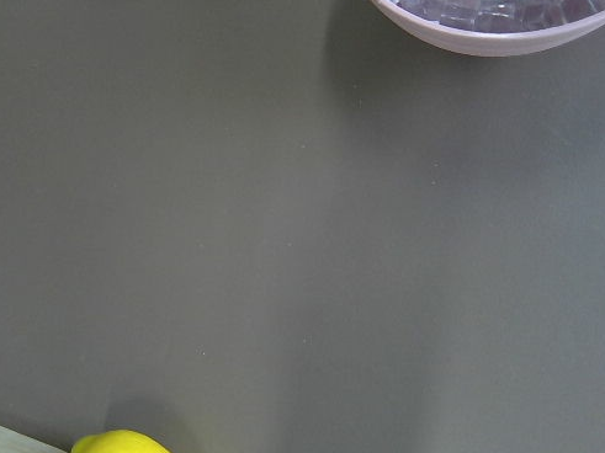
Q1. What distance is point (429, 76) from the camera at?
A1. Roughly 37.6 centimetres.

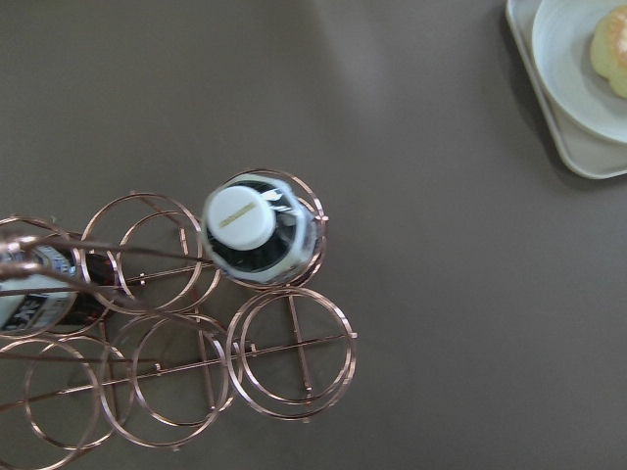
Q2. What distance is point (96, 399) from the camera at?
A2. Roughly 40.7 centimetres.

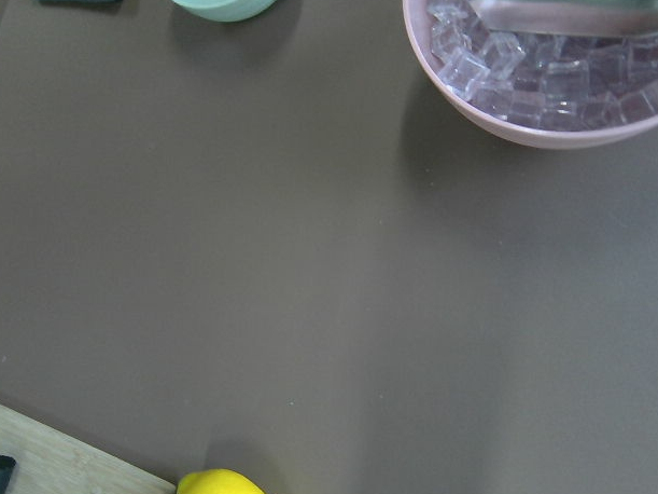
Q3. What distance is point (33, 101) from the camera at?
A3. Roughly 52.2 centimetres.

